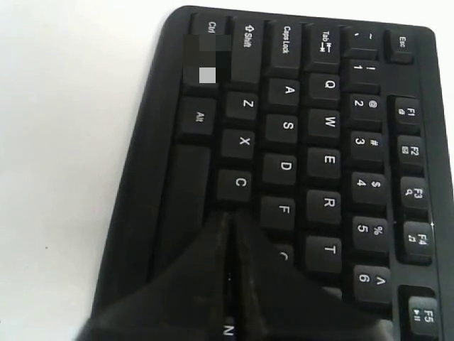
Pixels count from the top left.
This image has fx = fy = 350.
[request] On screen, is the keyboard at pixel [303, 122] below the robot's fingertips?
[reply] no
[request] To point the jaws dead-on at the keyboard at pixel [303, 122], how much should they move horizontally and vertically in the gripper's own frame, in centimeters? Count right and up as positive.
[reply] 3.4, 3.3
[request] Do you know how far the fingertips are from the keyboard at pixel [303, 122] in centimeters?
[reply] 7.1
